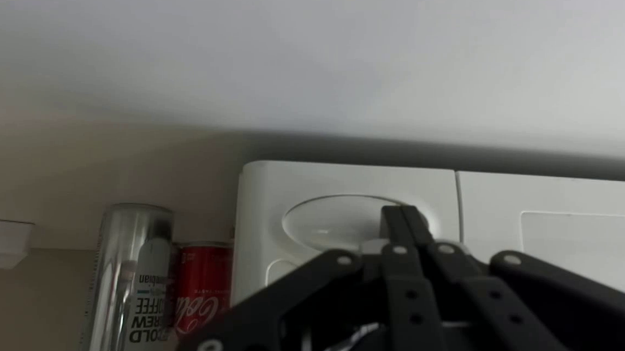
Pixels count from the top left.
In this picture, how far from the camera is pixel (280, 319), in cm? About 9.4 centimeters.
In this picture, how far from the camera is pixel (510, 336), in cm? About 8.0 centimeters.
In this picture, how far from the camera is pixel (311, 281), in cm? About 10.6 centimeters.
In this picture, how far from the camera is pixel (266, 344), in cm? About 8.6 centimeters.
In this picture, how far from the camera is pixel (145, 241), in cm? About 32.4 centimeters.
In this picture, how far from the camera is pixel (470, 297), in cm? About 9.3 centimeters.
